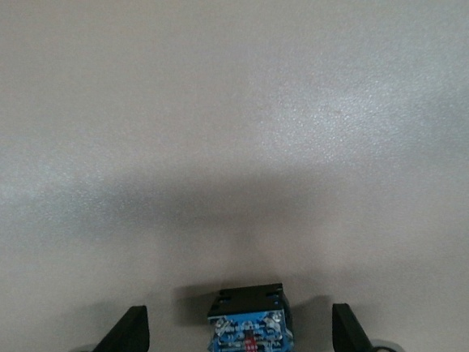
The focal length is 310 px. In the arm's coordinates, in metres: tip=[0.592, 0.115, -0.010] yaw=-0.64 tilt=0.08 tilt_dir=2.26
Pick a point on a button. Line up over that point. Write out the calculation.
Button: pixel (247, 328)
Going straight down, the gripper lands at: (240, 310)
Offset right in the picture ≈ 0.007 m
Offset up in the picture ≈ 0.005 m, ignoring height (the point only appears below the landing spot because of the viewpoint)
Picture right, in the arm's axes = (cos(yaw), sin(yaw)) = (cos(-0.64), sin(-0.64)) = (0.802, -0.597)
Picture up, in the arm's axes = (-sin(yaw), cos(yaw)) = (0.597, 0.802)
Move = offset right × picture right + offset up × picture up = 0.007 × (0.802, -0.597) + 0.005 × (0.597, 0.802) = (0.009, 0.000) m
Target = tip + move = (0.592, 0.115) + (0.009, 0.000) = (0.601, 0.115) m
Distance to move = √(0.009² + 0.000²) = 0.009 m
Already lined up (within 0.02 m)? 0.009 < 0.02, so yes
